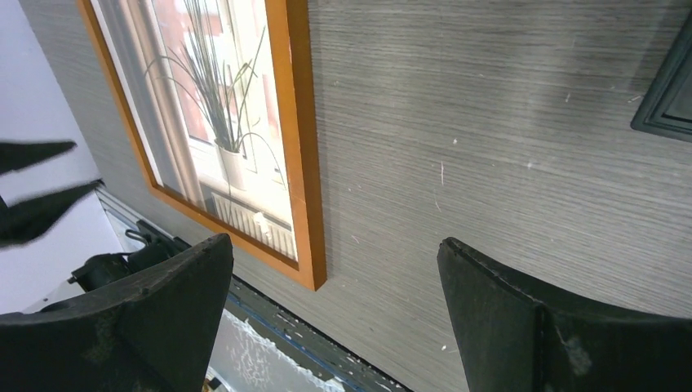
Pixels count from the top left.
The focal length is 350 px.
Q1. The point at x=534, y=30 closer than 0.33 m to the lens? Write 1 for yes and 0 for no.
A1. 1

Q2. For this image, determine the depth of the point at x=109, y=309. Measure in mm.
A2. 72 mm.

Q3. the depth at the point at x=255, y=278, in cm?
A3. 49.3 cm.

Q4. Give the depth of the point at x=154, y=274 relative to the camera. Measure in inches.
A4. 3.8 in.

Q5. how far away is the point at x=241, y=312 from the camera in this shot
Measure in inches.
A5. 22.6 in.

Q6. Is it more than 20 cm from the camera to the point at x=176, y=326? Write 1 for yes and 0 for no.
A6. 0

